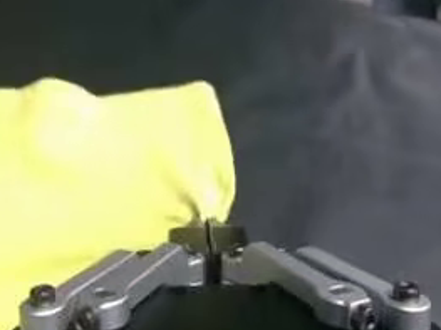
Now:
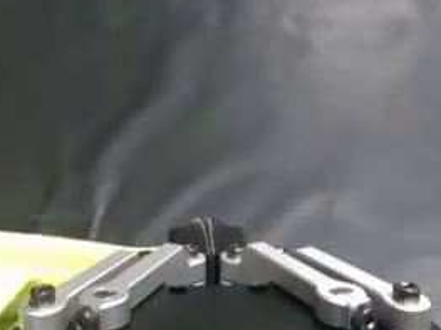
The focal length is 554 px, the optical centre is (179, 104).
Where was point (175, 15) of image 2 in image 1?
[328, 147]
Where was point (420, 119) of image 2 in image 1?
out of view
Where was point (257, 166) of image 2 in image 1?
out of view
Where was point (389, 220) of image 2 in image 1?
out of view
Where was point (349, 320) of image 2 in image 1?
on the gripper
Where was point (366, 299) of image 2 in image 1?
on the gripper
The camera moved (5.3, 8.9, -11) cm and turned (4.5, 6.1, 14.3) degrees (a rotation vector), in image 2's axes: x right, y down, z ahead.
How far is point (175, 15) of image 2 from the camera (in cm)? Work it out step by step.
Same point in image 1: (328, 147)
Lens distortion: small
Corrected for the turn = (328, 147) rotated by (-4.5, -6.1, -14.3) degrees = (279, 159)
Shift in y = 159 - 15 = 144 px
Pixels from centre = 159 - 104 = 55 px
Depth = (focal length · move down - pixels from centre · move ahead) / shift = (554 · 8.9 - 55 · (-11)) / 144 = (4930.6 - (-605)) / 144 = 5535.6 / 144 = 38.4 cm
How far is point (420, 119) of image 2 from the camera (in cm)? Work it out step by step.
Same point in image 1: out of view, so can't triangulate
Depth ≈ 28.0 cm
